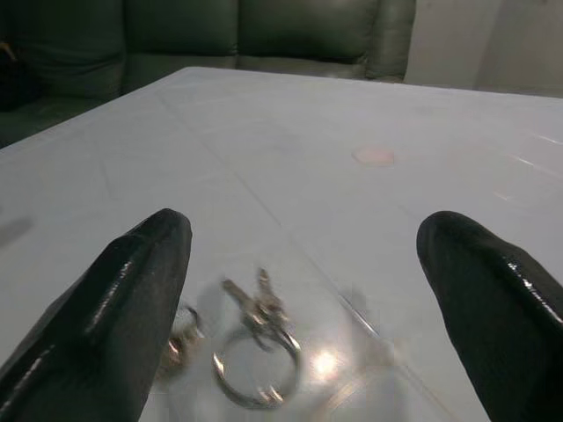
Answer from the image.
**Question:** Where along the depth axis is point x=442, y=153, counting from the camera?
**Answer:** 0.417 m

**Question:** What depth would a depth sensor at the camera report for the keys located at x=255, y=348?
**Answer:** 0.177 m

**Question:** Work out how far point x=304, y=163 is from the camera's viewpoint.
**Answer:** 0.371 m

**Question:** camera to point x=230, y=314 distance pls
**Answer:** 0.194 m

**Question:** how far is it the keys located at x=255, y=348 to point x=424, y=197
**Answer:** 0.219 m

**Question:** I want to know how far point x=42, y=214 is from the camera.
**Answer:** 0.267 m

**Question:** Point x=336, y=356 — depth?
**Answer:** 0.176 m

